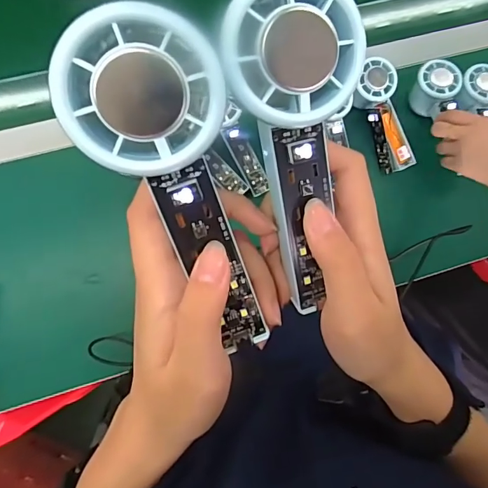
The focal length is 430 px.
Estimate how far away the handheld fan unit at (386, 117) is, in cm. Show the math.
Edges: (368, 57), (394, 173)
True size ≈ 16.2 cm
Size in pixels = √((394 - 368)² + (173 - 57)²) = 119 px
Depth = focal length × true size / size in pixels = 430 × 16.2 / 119 = 58.5 cm
